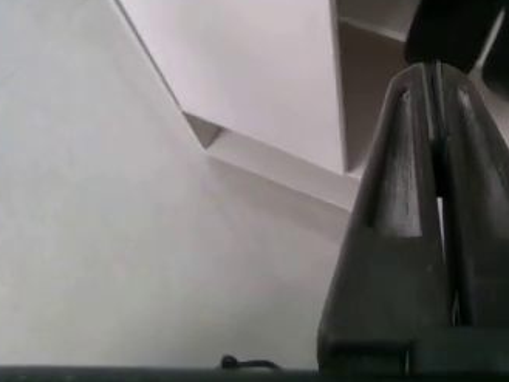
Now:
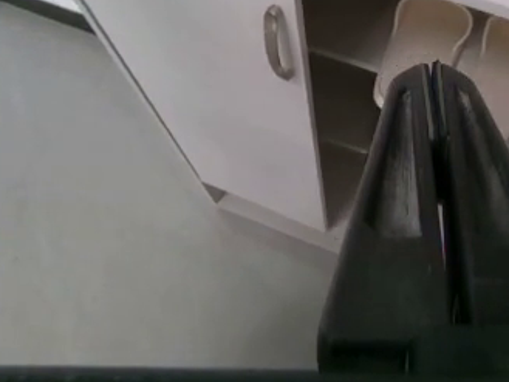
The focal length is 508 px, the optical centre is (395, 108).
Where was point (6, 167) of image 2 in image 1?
out of view
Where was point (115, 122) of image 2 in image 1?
[90, 61]
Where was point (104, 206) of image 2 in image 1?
[69, 155]
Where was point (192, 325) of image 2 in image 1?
[168, 301]
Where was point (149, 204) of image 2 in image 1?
[123, 153]
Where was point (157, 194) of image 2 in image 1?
[134, 141]
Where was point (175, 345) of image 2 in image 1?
[144, 326]
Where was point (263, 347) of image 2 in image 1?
[258, 330]
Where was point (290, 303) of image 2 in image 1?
[294, 274]
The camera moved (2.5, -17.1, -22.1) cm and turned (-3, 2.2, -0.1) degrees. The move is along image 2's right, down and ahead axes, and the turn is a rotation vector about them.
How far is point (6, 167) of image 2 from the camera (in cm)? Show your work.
Same point in image 1: out of view, so can't triangulate
Estimated depth ≈ 110.3 cm
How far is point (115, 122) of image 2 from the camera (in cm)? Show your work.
Same point in image 1: (90, 61)
Lens distortion: small
Without the rotation = (90, 61) rotated by (3, -2.2, 0.1) degrees = (61, 32)
Parallax in y = 32 - 122 = -90 px
Pixels from centre = 32 - 108 = -76 px
Depth = (focal length * move down - pixels from centre * move ahead) / parallax = (508 * (-17.1) - (-76) * (-22.1)) / (-90) = (-8686.8 - 1679.6) / (-90) = -10366.4 / (-90) = 115.2 cm
